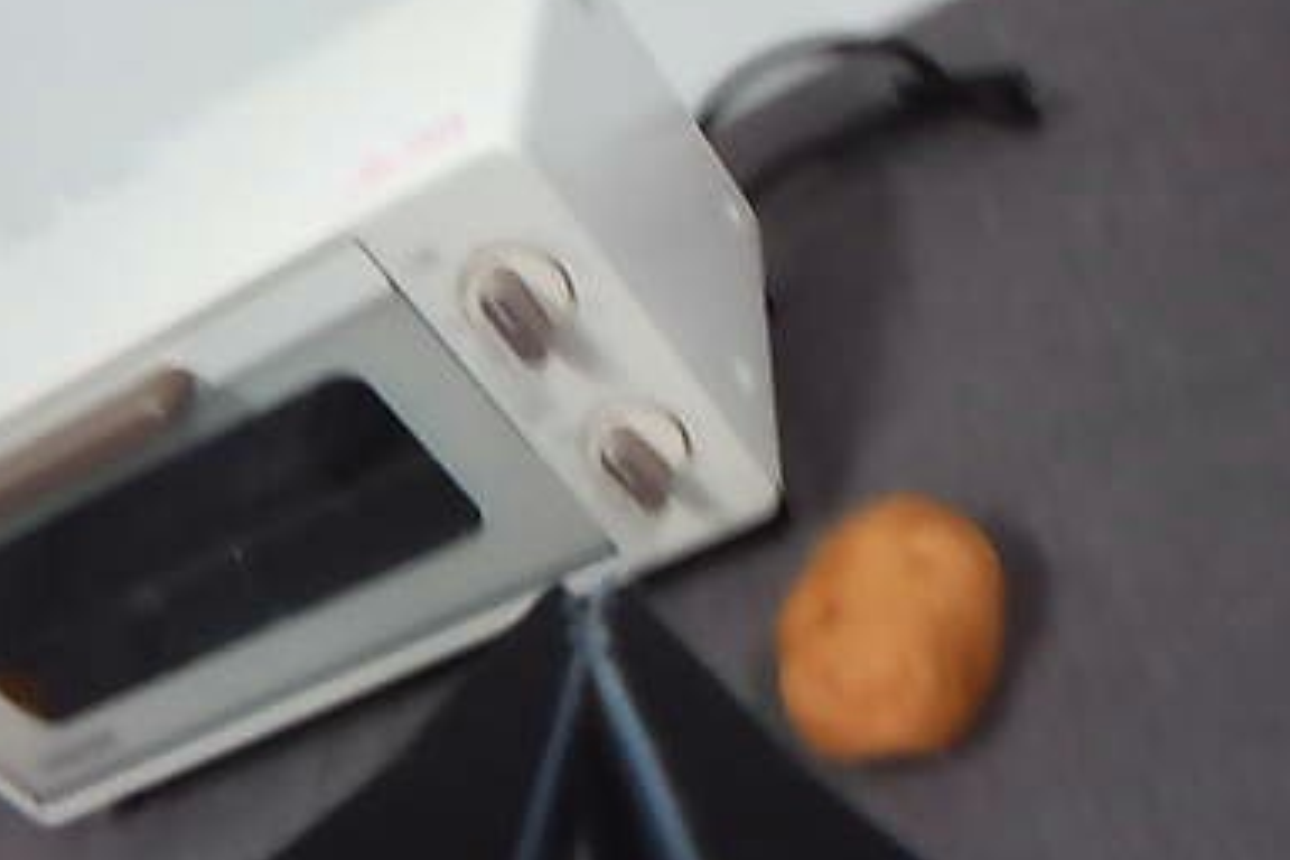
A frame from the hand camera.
Prompt: Determine whether the round orange-brown matte potato located at [891, 623] is narrower than 100 mm. (yes/no)
Response: yes

Prompt: How far from the camera would you say the round orange-brown matte potato located at [891, 623] is in mm?
Response: ~435 mm

